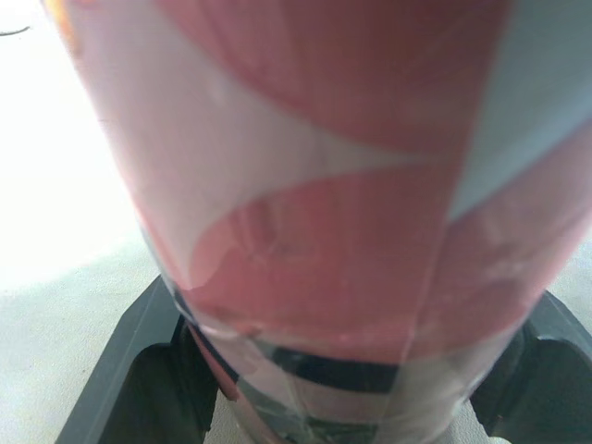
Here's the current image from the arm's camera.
### The point at (x=240, y=80) is less than 10 centimetres from camera, true?
yes

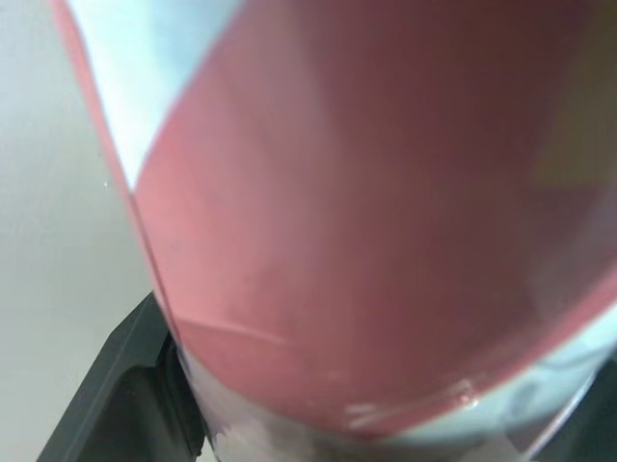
### The point at (x=286, y=151) is less than 9.6 centimetres from camera, true?
yes

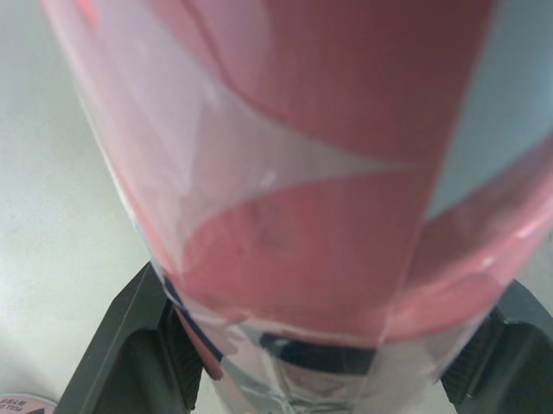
### The point at (x=149, y=359) is less than 3 centimetres from camera, true?
no

